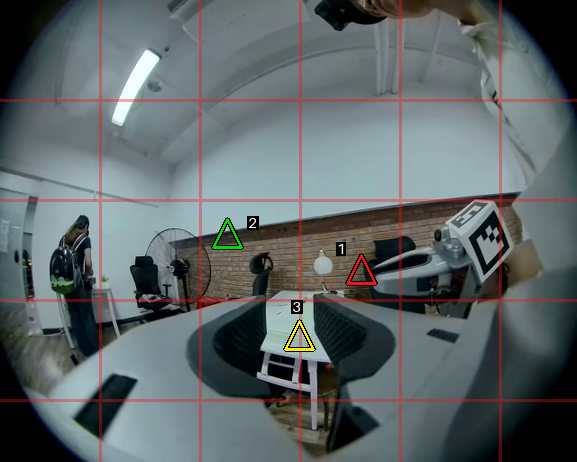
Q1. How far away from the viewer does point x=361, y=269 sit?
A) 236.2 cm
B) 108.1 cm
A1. B)

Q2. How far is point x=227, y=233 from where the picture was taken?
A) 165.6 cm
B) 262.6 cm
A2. A)

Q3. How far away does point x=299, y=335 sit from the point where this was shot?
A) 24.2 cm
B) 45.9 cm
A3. B)

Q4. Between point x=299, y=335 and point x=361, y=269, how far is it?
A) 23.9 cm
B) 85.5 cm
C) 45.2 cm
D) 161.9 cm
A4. B)

